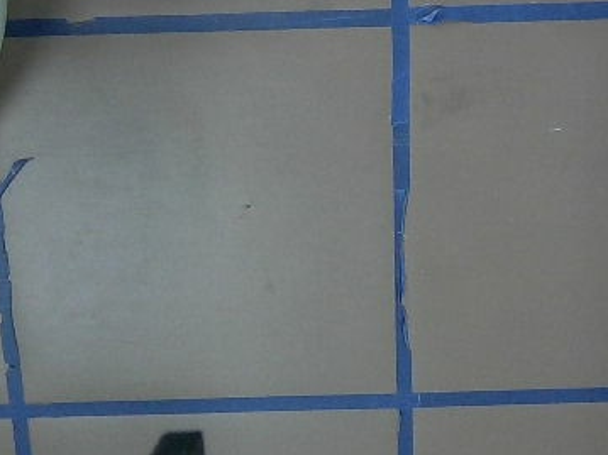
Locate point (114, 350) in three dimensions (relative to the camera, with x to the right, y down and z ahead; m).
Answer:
(-0.116, 0.076, 0.508)

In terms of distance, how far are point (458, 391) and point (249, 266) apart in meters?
0.153

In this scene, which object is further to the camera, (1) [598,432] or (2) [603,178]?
(1) [598,432]

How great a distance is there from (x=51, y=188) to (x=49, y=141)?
2.9 cm

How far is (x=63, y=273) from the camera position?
1.629ft

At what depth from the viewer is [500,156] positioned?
0.453m

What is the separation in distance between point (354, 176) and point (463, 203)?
0.219 ft

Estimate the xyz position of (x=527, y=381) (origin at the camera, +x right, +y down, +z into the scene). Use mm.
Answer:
(140, 97, 492)

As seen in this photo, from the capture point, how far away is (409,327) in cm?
48.8

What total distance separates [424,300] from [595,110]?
0.153 meters

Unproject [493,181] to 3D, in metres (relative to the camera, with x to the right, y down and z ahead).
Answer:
(0.112, -0.027, 0.458)

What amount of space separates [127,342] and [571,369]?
276 millimetres

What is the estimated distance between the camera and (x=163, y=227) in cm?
48.3

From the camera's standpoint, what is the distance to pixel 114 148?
18.57 inches

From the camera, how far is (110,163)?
1.556 feet

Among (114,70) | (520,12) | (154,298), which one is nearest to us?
(520,12)

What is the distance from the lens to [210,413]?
51.5 centimetres

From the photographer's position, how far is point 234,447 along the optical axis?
0.520m

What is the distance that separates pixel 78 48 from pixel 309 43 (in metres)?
0.132

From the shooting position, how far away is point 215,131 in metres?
0.464

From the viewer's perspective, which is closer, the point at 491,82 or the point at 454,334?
the point at 491,82

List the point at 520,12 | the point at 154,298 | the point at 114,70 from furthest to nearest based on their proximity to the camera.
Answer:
the point at 154,298 > the point at 114,70 > the point at 520,12

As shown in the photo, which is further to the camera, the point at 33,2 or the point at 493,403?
the point at 493,403
